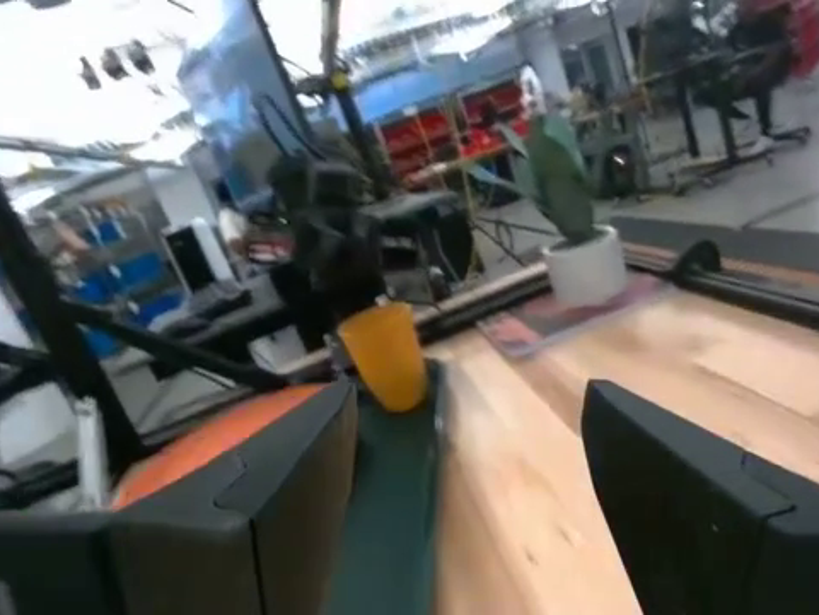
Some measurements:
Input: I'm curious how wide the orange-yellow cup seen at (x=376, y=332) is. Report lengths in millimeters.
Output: 70
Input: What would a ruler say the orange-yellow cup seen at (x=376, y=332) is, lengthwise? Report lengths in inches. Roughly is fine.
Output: 5
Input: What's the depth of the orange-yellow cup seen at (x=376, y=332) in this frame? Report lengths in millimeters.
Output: 582
